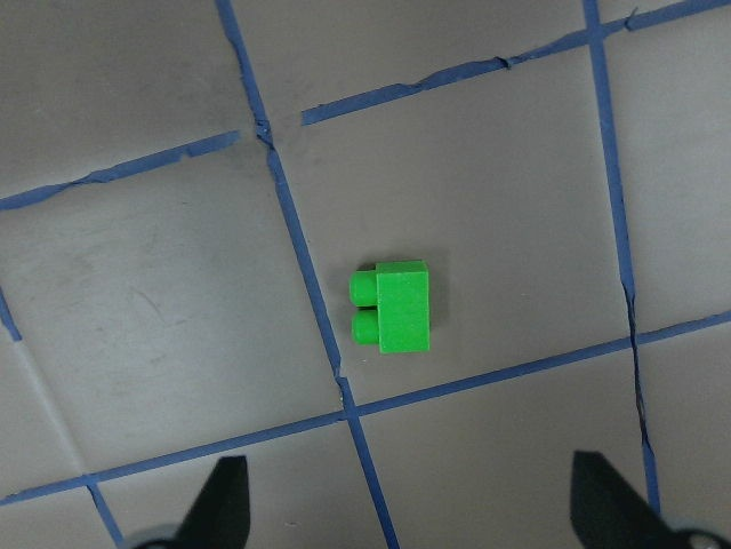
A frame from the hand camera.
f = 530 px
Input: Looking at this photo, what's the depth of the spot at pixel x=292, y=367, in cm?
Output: 43.5
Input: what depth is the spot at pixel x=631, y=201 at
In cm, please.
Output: 39.9
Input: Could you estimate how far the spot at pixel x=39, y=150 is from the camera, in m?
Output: 0.380
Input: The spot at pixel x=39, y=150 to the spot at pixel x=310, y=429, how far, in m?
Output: 0.298
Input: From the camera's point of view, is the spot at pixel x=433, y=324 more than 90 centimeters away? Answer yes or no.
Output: No.
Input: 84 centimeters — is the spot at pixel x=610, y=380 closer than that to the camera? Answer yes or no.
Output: Yes.
